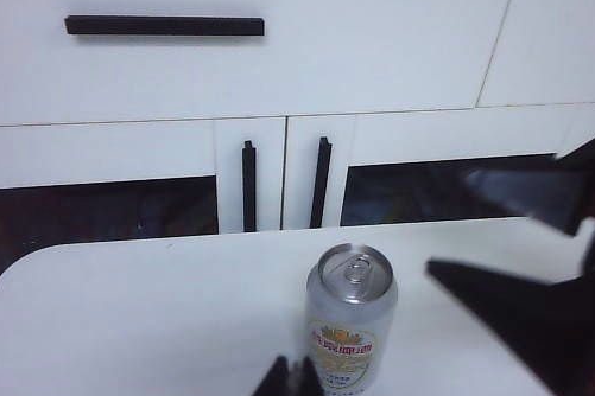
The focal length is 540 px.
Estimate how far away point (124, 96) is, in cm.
47.5
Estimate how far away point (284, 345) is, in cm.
45.7
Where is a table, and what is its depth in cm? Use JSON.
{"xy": [135, 325], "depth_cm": 45.8}
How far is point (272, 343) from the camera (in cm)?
45.8
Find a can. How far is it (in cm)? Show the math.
Pixel: (350, 318)
Edges: (305, 319), (390, 322)
Apparent span = sqrt((390 - 305)^2 + (322 - 319)^2) = 85 px
True span: about 6.1 cm
Distance = focal length * true span / apparent span = 540 * 6.1 / 85 = 38.8 cm
